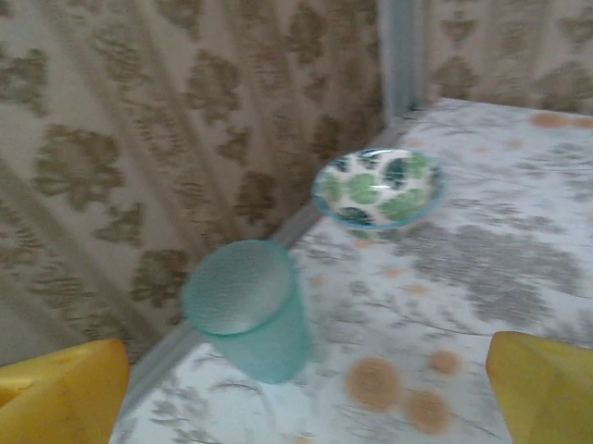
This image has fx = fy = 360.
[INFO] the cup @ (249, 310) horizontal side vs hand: Left.
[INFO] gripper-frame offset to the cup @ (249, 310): Left 1.3 inches, down 2.8 inches, forward 4.0 inches.
